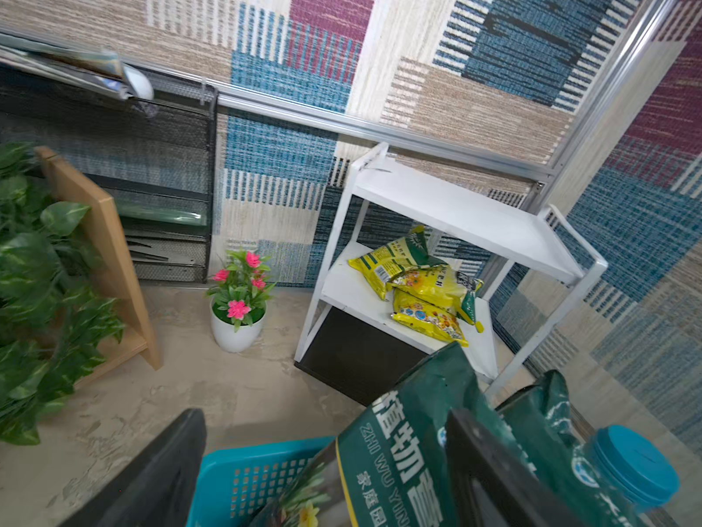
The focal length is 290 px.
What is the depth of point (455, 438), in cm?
9.3
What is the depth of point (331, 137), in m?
0.59
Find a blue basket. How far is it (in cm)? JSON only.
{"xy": [244, 476], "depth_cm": 32.8}
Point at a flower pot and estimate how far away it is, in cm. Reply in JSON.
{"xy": [232, 341], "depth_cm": 52.6}
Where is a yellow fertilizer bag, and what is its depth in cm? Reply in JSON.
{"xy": [419, 315], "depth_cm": 44.0}
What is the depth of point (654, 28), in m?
0.57
